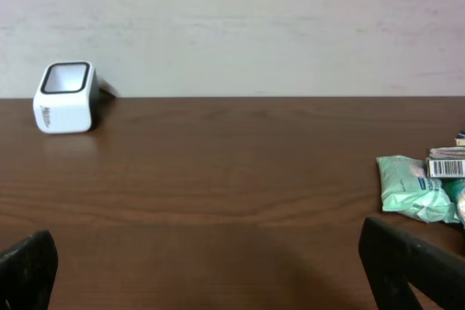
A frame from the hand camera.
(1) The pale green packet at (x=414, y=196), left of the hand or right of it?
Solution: Right
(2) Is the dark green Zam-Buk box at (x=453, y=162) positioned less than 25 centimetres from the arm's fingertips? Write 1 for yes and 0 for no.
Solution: 0
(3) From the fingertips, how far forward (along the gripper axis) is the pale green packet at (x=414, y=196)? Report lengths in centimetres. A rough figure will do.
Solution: 19 centimetres
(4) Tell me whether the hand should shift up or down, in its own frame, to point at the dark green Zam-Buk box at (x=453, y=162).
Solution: Down
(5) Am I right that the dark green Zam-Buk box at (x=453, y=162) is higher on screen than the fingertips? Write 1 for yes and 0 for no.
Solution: 1
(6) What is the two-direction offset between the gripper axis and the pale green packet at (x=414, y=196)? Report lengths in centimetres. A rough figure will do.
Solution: Right: 23 centimetres; down: 11 centimetres
